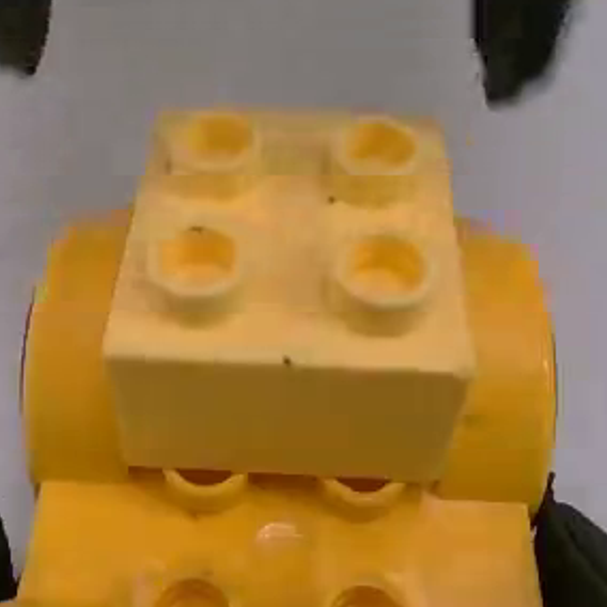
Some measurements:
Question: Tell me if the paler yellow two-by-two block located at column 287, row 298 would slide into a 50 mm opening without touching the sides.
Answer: Yes

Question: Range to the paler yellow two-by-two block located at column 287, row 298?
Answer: Estimated at 76 mm.

